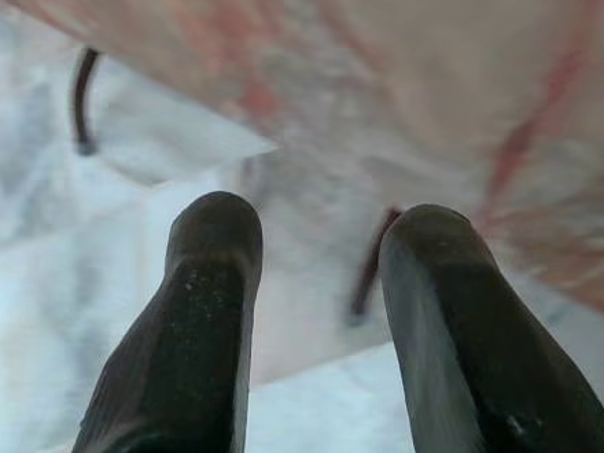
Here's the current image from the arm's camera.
In this image, the depth of the spot at pixel (437,291) is roughly 8 cm.
The image puts the spot at pixel (516,136) at a depth of 36 cm.
From the viewpoint of this photo, the spot at pixel (282,371) is 69 cm away.
In the comparison between the spot at pixel (404,220) and the spot at pixel (218,76), the closer to the camera is the spot at pixel (404,220).
Relative to the camera, the spot at pixel (324,143) sits at a depth of 49 cm.
As far as I can tell, the spot at pixel (96,187) is 80 cm from the camera.
The distance from the spot at pixel (218,76) to the spot at pixel (437,291) is 45 cm.
